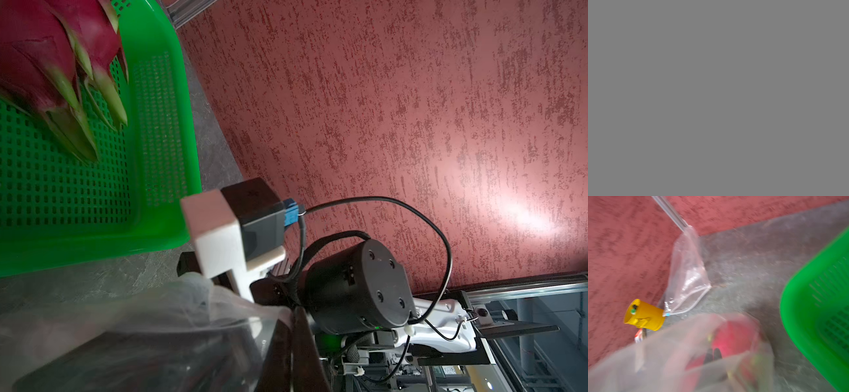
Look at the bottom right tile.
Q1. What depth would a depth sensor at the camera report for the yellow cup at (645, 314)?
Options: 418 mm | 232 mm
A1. 418 mm

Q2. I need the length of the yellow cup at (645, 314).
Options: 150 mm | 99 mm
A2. 150 mm

